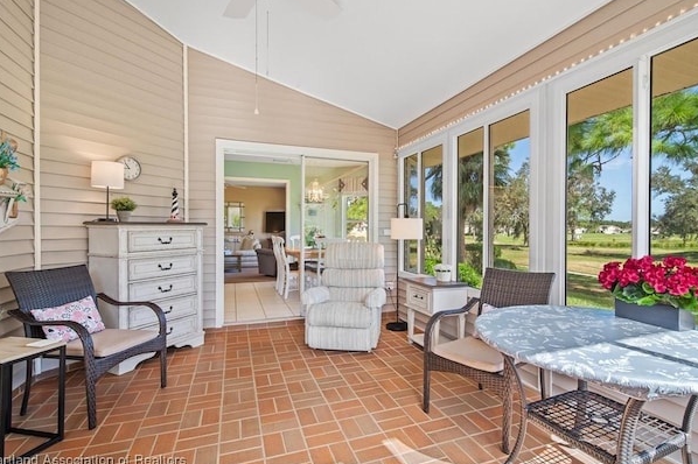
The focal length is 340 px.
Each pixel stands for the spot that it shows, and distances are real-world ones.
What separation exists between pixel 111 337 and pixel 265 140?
9.54 ft

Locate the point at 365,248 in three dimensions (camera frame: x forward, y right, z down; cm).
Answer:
(405, 20, 20)

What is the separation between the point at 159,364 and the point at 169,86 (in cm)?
302

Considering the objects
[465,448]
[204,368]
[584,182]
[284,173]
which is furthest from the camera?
[284,173]

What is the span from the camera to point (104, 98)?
3.33 metres

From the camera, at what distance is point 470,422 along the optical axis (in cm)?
234

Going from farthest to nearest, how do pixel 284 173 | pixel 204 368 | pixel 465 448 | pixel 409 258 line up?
pixel 284 173
pixel 409 258
pixel 204 368
pixel 465 448

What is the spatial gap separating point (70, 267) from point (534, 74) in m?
4.17

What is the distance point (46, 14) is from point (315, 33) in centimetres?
231

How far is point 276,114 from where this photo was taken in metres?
4.61

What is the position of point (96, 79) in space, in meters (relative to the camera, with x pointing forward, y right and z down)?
(3.26, -2.41, -1.46)

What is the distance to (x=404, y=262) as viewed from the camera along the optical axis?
5.21 metres

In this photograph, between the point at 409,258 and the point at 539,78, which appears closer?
the point at 539,78

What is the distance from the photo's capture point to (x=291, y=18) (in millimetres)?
3202

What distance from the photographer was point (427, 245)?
466cm

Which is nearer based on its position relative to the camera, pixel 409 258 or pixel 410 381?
pixel 410 381

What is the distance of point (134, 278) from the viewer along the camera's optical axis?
3.10 m

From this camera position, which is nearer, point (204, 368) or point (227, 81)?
point (204, 368)

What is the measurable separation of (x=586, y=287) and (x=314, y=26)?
127 inches

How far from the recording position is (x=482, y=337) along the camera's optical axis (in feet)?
5.51

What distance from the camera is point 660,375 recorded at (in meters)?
1.22

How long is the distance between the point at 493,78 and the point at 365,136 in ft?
6.94

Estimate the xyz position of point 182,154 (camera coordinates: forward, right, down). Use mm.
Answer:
(4134, -2003, -938)
